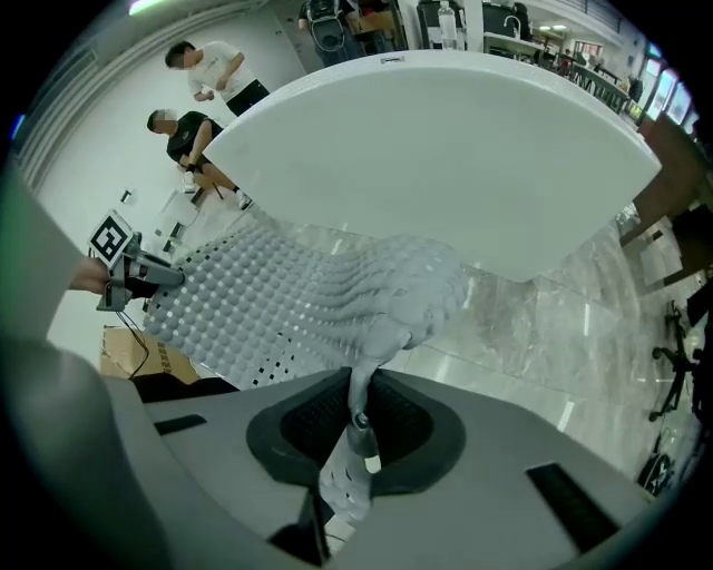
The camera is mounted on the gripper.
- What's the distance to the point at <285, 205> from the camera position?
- 755 mm.
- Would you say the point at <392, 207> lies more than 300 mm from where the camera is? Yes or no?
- Yes.
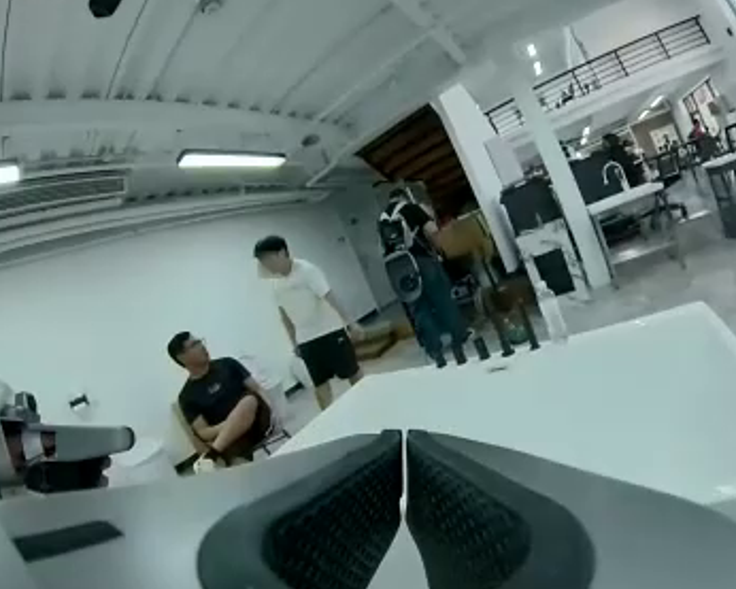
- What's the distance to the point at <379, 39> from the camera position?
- 2191 mm.
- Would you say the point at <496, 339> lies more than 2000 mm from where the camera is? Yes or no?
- Yes.
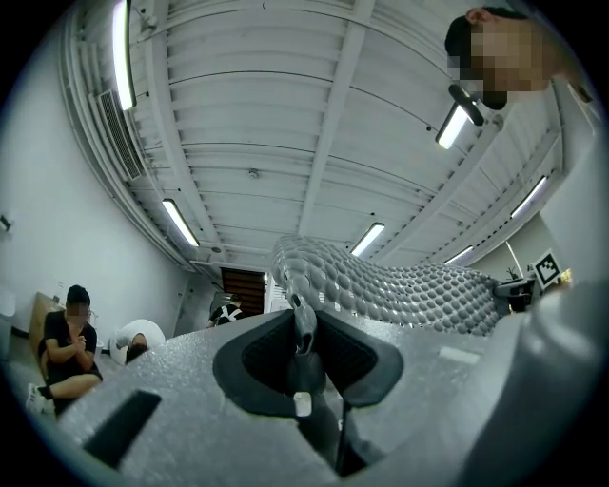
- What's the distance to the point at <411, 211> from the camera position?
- 1955 mm.
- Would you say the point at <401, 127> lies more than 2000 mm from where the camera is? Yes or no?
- No.
